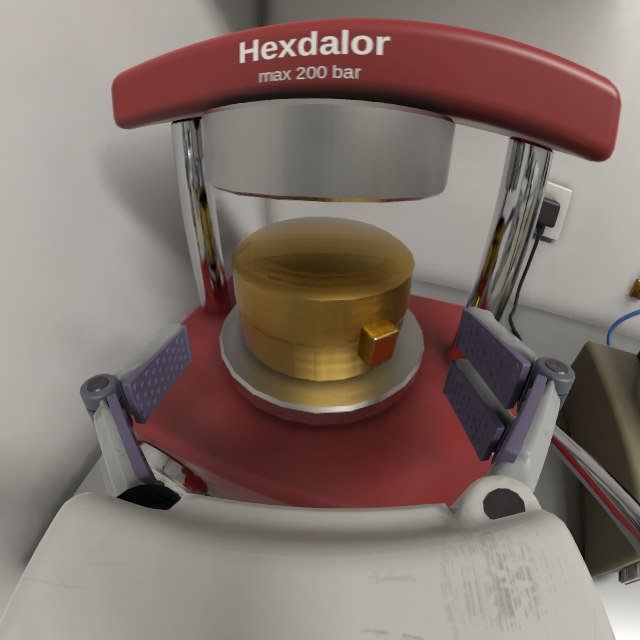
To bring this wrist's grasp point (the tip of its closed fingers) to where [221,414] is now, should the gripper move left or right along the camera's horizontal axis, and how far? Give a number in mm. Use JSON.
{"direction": "left", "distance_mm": 61}

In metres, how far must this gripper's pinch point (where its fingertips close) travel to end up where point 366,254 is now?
0.06

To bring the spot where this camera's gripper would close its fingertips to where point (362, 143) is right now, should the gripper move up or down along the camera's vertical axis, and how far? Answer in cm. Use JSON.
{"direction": "up", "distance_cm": 6.8}

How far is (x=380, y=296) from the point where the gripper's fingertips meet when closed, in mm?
35

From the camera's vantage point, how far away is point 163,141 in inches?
9.46

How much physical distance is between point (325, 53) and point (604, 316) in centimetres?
60.7

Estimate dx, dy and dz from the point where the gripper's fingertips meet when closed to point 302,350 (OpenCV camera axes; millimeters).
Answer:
(-9, 2, 16)

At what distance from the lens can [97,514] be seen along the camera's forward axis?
2.8 centimetres

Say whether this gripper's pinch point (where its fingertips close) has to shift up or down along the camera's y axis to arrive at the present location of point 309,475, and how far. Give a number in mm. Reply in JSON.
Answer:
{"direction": "down", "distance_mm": 69}

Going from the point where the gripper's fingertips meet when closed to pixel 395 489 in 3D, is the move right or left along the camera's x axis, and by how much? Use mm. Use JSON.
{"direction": "right", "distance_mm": 39}

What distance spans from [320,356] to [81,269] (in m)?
0.22

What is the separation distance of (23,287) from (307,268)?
0.695 ft

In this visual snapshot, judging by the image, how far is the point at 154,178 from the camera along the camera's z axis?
248 mm

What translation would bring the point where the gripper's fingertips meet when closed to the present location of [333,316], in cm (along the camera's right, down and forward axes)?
(0.5, -1.4, 0.3)

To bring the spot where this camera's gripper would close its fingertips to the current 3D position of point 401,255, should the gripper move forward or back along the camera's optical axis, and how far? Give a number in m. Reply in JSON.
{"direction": "forward", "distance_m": 0.026}

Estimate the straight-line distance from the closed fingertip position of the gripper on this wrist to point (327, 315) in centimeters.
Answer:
1.5

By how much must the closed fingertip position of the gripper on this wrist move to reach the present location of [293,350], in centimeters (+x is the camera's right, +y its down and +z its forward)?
(-1.4, 0.2, 1.7)

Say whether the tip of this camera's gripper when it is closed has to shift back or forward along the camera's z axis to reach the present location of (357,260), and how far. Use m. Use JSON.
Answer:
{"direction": "forward", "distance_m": 0.019}

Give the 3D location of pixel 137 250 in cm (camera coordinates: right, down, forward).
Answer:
(-18.0, -6.9, 25.5)

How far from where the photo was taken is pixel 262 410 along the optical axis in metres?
0.18
